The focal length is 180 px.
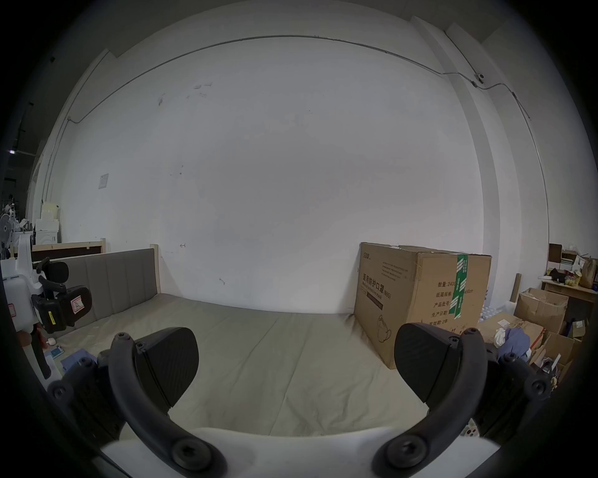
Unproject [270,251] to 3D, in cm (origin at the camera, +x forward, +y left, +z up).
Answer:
(112.1, 18.1, -7.9)

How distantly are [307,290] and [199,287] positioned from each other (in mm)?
770

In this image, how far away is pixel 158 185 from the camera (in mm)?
1089

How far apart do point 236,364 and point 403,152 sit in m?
1.65

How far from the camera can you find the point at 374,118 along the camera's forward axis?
1094 mm

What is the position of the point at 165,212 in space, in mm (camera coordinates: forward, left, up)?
(1098, 1026, 207)

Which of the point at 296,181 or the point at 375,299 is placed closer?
the point at 375,299

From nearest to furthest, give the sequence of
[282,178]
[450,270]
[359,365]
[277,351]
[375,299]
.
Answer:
[450,270] < [359,365] < [277,351] < [375,299] < [282,178]

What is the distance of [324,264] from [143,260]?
1.28m

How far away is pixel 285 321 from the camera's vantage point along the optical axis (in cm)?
98.0

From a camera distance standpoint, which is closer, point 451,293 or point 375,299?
point 451,293

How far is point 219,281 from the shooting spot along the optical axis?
1.12 metres

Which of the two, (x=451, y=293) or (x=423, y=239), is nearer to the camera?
(x=451, y=293)

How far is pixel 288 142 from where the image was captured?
3.606ft

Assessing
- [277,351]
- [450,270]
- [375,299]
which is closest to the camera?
[450,270]

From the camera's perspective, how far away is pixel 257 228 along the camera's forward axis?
111.5 centimetres

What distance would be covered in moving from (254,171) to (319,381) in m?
1.20

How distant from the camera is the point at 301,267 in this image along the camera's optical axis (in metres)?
1.13

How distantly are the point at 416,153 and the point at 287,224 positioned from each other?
1.18m

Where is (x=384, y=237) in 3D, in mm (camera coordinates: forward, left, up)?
(1126, -583, 14)

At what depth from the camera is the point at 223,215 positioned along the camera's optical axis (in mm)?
1109

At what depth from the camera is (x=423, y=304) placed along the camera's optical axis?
520 mm

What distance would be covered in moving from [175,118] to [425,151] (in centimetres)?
216.8
